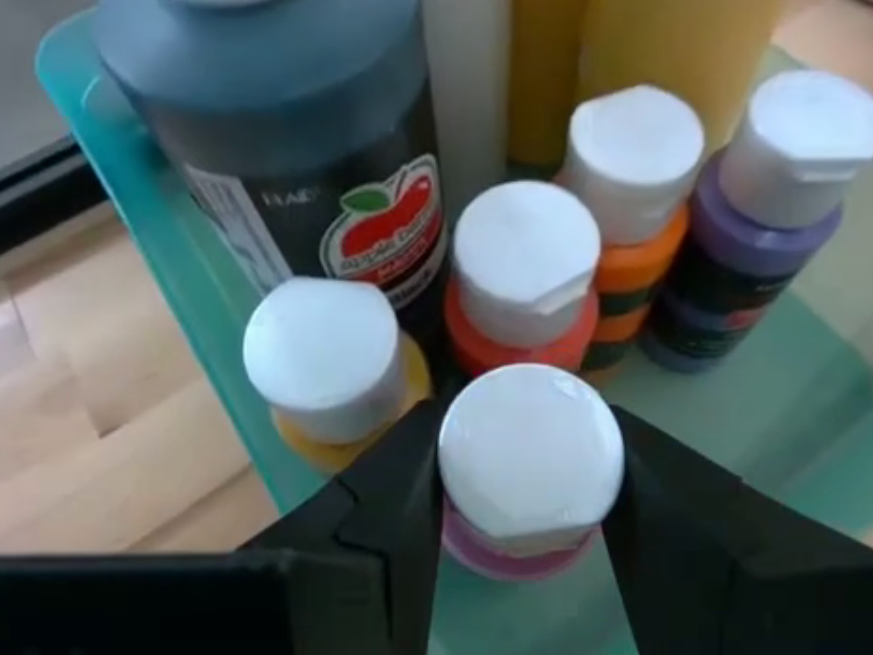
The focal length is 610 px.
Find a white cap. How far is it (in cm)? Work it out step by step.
Position in the image: (528, 472)
Opposite edges: (470, 383), (591, 528)
Size in the image = √((591 − 470)² + (528 − 383)²) = 189 px
Real size ≈ 2.7 cm
Depth = focal length × real size / size in the image = 610 × 2.7 / 189 = 8.7 cm
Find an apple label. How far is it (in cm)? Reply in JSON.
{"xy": [386, 223], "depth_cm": 11.1}
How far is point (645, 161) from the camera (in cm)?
11.7
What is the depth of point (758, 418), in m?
0.196
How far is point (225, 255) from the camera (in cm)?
22.7
